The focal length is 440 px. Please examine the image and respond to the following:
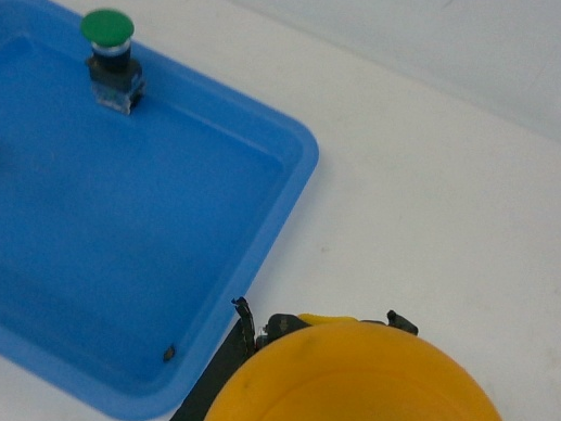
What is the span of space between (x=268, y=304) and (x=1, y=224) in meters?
0.20

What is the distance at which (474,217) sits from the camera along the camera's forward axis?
0.39m

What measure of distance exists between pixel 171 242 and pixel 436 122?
29.2cm

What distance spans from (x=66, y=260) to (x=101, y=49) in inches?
6.06

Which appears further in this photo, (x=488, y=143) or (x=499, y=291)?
(x=488, y=143)

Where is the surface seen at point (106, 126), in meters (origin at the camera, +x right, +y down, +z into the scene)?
(-0.144, -0.070, 0.361)

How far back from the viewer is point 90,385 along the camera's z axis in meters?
0.23

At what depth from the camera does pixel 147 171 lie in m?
0.35

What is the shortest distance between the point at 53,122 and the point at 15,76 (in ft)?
0.20

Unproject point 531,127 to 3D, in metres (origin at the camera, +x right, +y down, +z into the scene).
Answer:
(0.270, -0.089, 0.474)

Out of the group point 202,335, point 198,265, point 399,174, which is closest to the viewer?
point 202,335

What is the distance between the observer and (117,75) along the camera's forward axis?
0.34 metres

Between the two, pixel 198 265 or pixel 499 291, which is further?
pixel 499 291

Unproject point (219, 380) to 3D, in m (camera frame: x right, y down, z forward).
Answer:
(-0.011, 0.032, 0.079)

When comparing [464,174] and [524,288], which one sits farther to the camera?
[464,174]

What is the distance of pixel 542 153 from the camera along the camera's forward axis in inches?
17.75

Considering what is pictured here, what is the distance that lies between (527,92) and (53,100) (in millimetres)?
469

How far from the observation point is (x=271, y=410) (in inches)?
2.60

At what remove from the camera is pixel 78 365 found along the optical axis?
9.62 inches

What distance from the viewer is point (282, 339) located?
3.03 inches

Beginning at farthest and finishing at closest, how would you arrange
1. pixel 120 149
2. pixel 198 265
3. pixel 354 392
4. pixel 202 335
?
pixel 120 149, pixel 198 265, pixel 202 335, pixel 354 392

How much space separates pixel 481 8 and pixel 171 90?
0.31 metres

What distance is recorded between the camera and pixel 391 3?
1.518 ft
